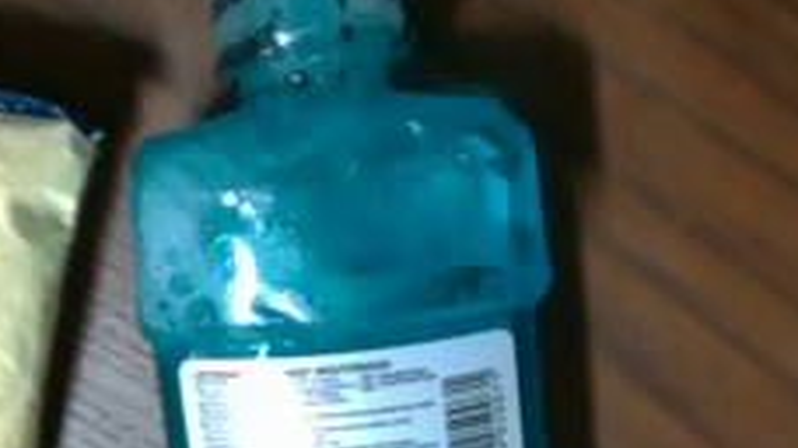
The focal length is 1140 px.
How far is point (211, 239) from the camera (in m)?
0.19
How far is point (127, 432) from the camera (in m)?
0.24
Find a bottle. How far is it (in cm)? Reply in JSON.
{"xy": [337, 281], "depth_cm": 18.3}
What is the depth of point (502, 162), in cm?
19.1
